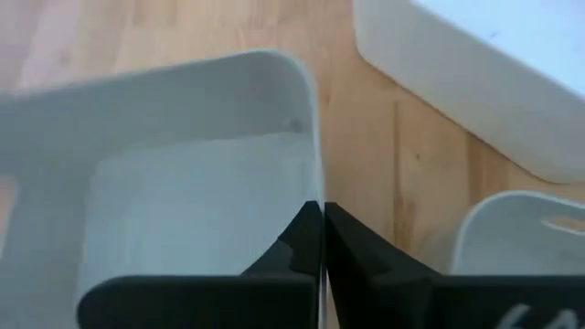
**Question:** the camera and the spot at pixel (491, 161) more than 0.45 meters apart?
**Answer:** no

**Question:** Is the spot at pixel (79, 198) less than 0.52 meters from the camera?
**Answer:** yes

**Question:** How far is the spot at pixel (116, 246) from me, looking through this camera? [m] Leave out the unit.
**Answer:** 0.21

